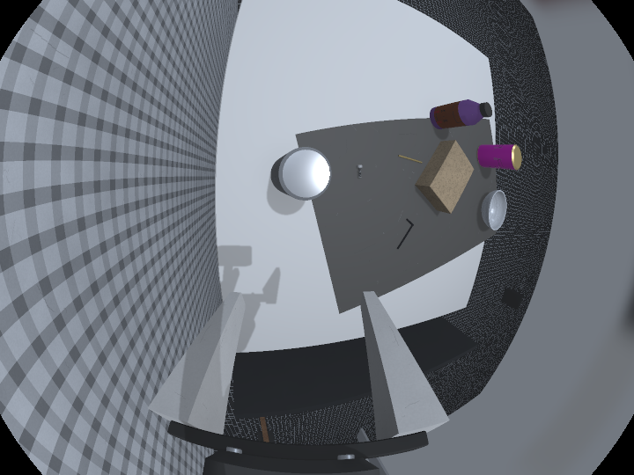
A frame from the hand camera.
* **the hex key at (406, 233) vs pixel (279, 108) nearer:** pixel (279, 108)
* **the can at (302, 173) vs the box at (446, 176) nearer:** can
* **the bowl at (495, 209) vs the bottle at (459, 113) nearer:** bottle
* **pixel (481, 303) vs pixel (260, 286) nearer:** pixel (260, 286)
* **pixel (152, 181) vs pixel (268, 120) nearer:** pixel (152, 181)
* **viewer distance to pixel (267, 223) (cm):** 38.6
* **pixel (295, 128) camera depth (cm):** 35.5
